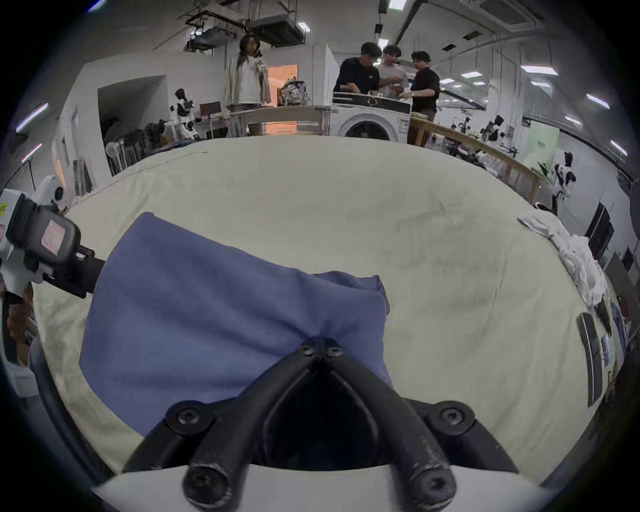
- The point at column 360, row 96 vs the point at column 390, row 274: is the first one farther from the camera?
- yes
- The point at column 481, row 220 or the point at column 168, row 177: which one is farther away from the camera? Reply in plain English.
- That's the point at column 168, row 177.
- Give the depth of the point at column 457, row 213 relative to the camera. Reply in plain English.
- I'd estimate 0.261 m.
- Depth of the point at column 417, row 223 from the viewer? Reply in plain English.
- Close to 0.228 m.
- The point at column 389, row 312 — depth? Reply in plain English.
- Estimated at 0.140 m.
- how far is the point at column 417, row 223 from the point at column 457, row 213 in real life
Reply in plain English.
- About 0.113 m.
